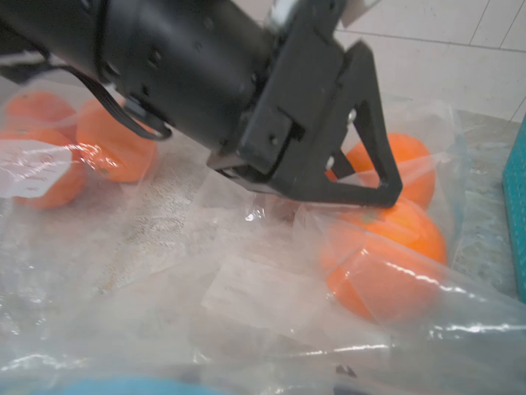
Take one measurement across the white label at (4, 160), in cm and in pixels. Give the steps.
Real size ≈ 5.4 cm
Opposite edges: (4, 139), (6, 198)
Size in the image = √((6 - 4)² + (198 - 139)²) = 59 px
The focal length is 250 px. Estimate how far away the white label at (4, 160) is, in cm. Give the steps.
Distance = focal length × real size / size in the image = 250 × 5.4 / 59 = 22.9 cm
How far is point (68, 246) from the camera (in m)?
0.242
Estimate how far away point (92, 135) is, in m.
0.240
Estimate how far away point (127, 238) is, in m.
0.247
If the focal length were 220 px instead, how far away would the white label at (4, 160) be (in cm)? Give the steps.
Distance = focal length × real size / size in the image = 220 × 5.4 / 59 = 20.1 cm
